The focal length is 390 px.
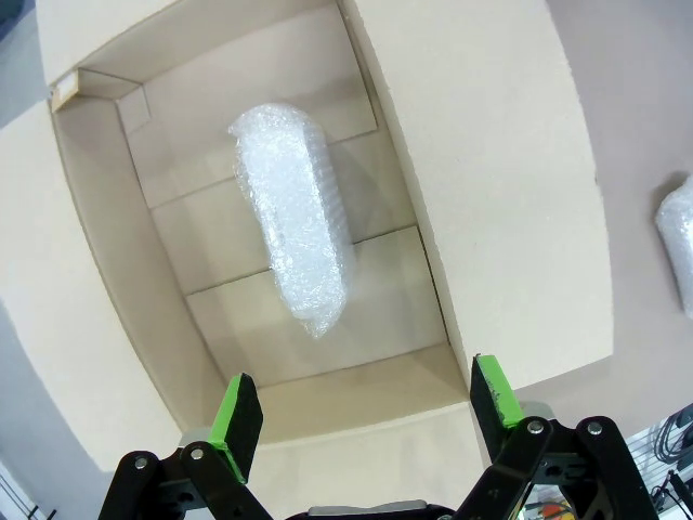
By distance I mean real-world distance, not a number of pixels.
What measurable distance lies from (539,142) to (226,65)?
27.1cm

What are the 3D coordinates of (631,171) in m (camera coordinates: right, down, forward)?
(0.290, -0.093, 0.314)

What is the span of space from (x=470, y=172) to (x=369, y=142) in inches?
4.87

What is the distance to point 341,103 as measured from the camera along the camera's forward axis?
320 mm

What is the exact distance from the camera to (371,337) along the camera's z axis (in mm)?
383

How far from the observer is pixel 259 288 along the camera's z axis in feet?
1.232

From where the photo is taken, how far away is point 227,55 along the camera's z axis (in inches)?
12.30

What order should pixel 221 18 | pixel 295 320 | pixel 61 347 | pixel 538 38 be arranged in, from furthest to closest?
pixel 295 320 > pixel 61 347 > pixel 221 18 > pixel 538 38

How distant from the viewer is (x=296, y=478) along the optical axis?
0.306 metres

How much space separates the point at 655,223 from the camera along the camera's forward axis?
32.5 centimetres

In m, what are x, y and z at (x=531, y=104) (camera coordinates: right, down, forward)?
(0.115, -0.099, 0.210)

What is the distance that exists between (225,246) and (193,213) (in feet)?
0.150

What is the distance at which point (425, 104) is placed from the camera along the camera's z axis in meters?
0.220

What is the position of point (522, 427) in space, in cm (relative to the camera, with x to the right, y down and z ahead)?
(4.9, 4.5, 9.5)

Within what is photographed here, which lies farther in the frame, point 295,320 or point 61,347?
point 295,320

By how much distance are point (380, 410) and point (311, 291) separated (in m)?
0.120

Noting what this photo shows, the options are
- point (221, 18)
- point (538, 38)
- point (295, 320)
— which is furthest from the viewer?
point (295, 320)

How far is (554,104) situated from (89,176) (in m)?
0.359

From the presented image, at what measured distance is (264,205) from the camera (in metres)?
0.273

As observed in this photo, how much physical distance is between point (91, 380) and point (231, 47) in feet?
1.077

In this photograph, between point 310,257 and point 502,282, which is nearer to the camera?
point 502,282

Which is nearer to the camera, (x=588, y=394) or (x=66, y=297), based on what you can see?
(x=66, y=297)

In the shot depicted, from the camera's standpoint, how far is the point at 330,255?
0.921 feet
